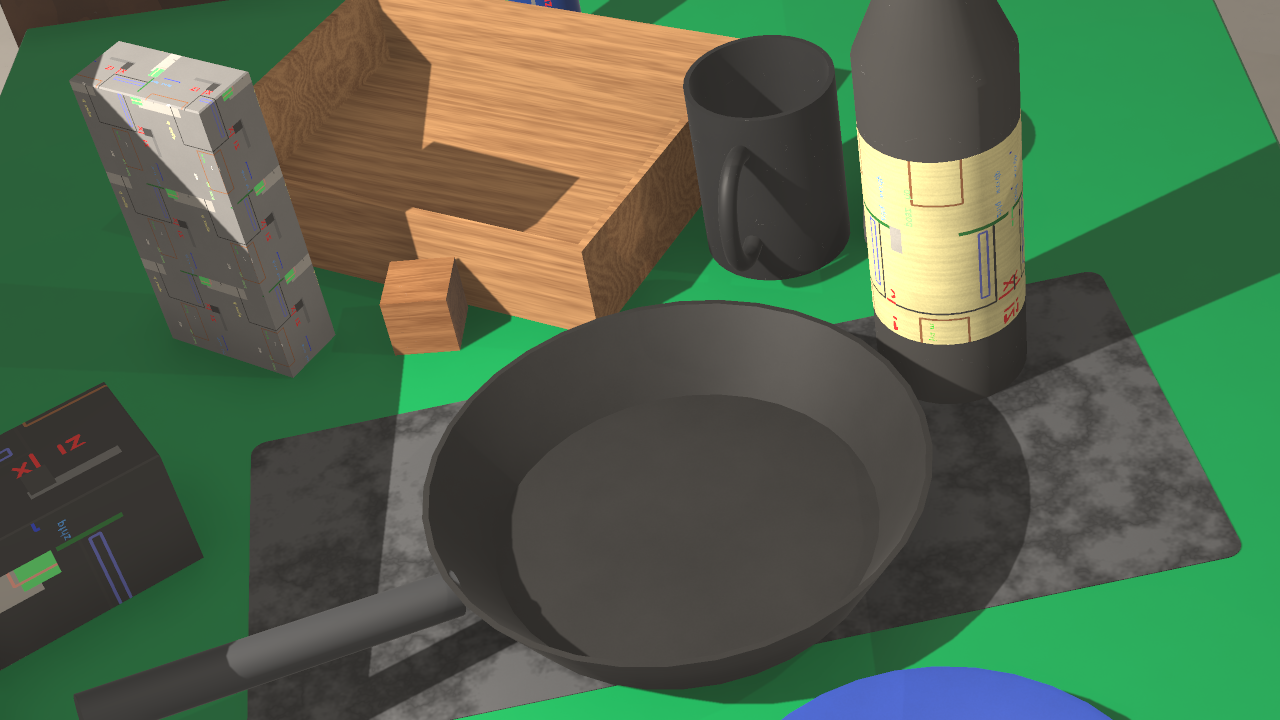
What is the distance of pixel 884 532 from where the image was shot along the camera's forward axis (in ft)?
3.01

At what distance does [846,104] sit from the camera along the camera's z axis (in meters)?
1.20

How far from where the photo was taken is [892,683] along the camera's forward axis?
2.778 ft

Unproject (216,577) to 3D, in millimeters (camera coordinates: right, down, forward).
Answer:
(-210, 108, 977)

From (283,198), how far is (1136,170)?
18.60 inches

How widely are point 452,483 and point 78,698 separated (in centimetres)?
20.8

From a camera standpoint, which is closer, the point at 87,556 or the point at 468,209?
the point at 87,556

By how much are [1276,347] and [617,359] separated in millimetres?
331

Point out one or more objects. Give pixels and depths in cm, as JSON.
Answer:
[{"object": "mug", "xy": [768, 157], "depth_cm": 103.0}, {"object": "bin", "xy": [490, 147], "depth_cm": 121.6}]

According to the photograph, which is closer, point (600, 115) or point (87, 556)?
point (87, 556)

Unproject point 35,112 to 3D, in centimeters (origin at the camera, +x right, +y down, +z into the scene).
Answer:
(-40.8, -16.7, 133.3)

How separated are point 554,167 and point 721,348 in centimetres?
23.1

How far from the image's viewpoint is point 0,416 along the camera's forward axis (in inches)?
43.16

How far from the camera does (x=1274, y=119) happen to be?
2178 mm

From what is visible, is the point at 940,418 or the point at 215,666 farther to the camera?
the point at 940,418

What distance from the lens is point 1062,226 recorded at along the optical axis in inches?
42.61

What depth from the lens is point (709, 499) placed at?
0.96 m

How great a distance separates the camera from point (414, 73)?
129.3 centimetres
